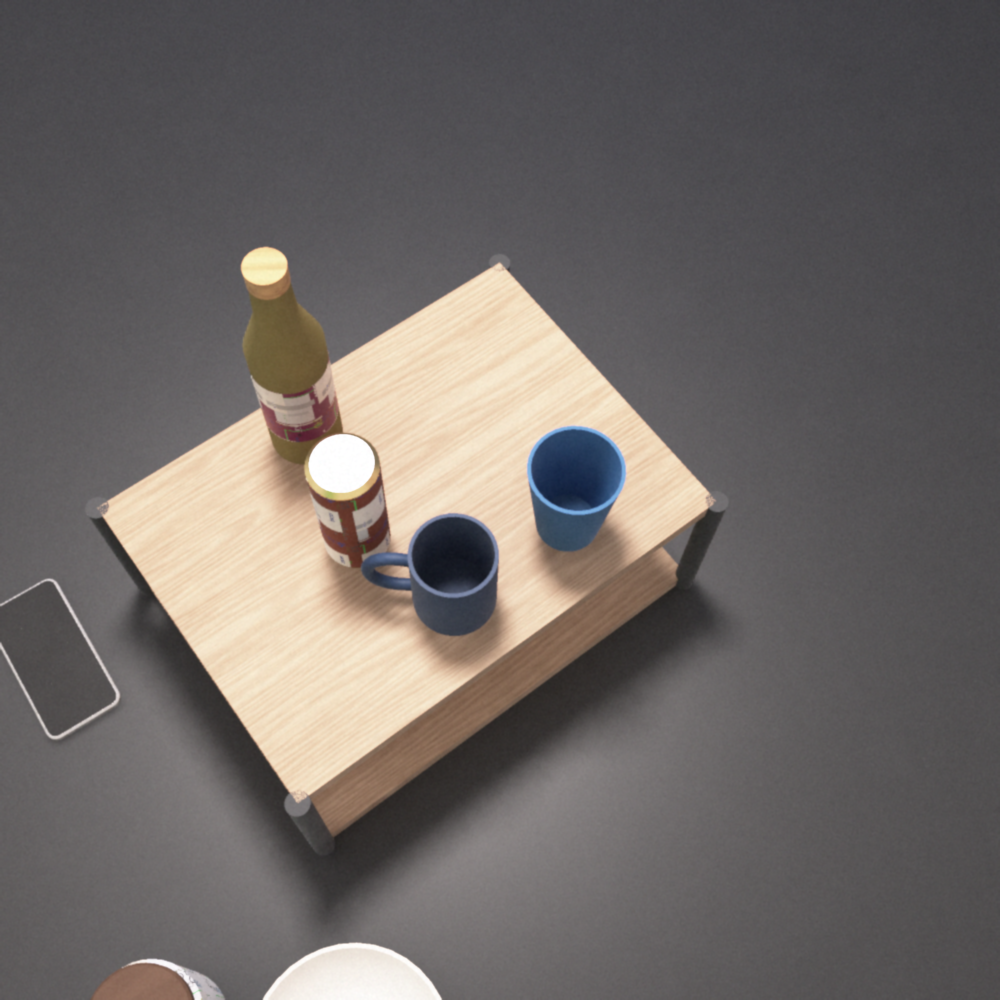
### depth of the mug located at [445, 567]
Tell me briefly.
The depth is 95.6 cm.

### depth of the can located at [348, 497]
Tell me briefly.
The depth is 84.1 cm.

### depth of the spot at [466, 419]
Tell me briefly.
The depth is 101.8 cm.

### depth of the cup located at [573, 484]
Tell me briefly.
The depth is 97.2 cm.

### depth of the spot at [399, 329]
Tell me briefly.
The depth is 105.5 cm.

### depth of the bottle located at [287, 360]
Tell me briefly.
The depth is 86.2 cm.

